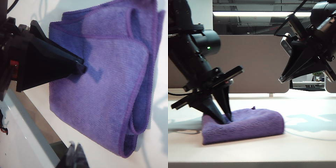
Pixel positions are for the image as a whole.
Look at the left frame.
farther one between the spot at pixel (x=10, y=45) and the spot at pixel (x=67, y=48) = spot at pixel (x=67, y=48)
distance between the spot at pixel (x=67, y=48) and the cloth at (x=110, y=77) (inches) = 3.3
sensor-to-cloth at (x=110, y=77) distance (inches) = 7.0
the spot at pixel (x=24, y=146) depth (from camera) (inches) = 15.3
